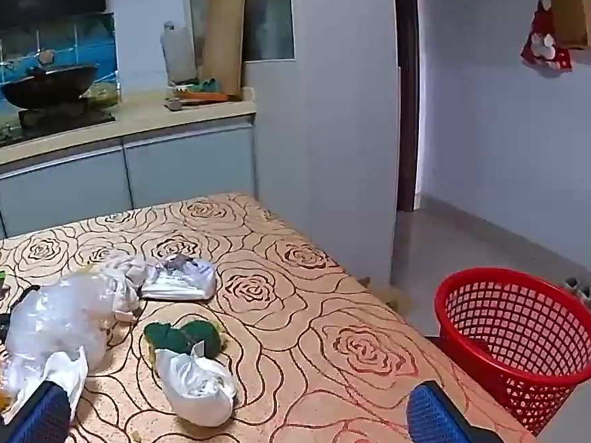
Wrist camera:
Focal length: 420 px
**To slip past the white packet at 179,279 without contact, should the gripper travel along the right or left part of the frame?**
right

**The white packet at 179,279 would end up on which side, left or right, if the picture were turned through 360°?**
left

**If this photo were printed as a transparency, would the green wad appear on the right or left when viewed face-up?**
left

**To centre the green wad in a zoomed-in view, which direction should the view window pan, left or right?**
left

